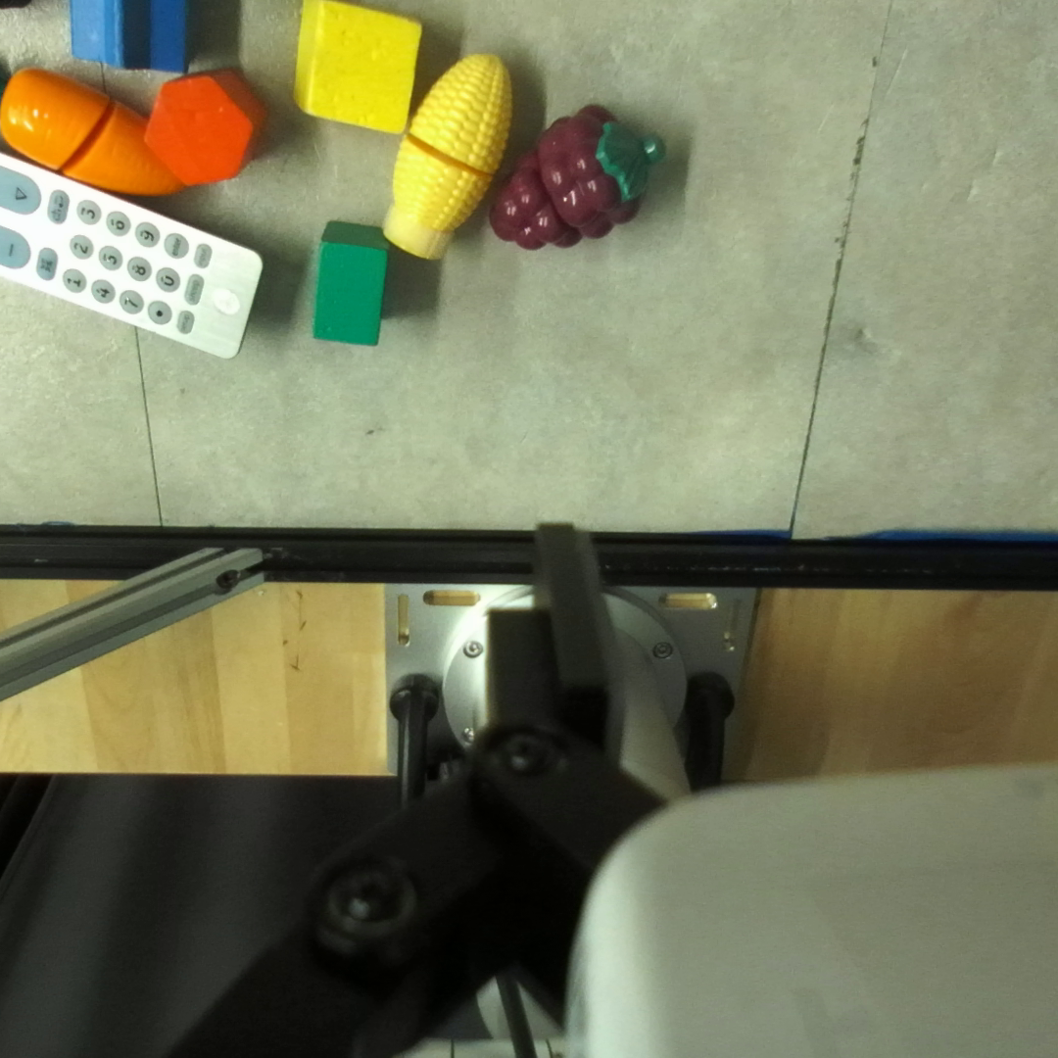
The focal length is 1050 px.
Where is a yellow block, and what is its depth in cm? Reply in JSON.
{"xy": [359, 65], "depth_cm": 38.5}
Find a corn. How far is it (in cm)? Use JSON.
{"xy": [456, 149], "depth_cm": 39.1}
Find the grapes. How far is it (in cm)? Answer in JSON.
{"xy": [574, 178], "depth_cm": 38.9}
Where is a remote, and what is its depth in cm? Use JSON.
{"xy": [72, 238], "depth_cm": 42.0}
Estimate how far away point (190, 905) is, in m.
1.039
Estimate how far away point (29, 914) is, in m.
1.023
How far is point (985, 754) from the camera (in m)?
0.581
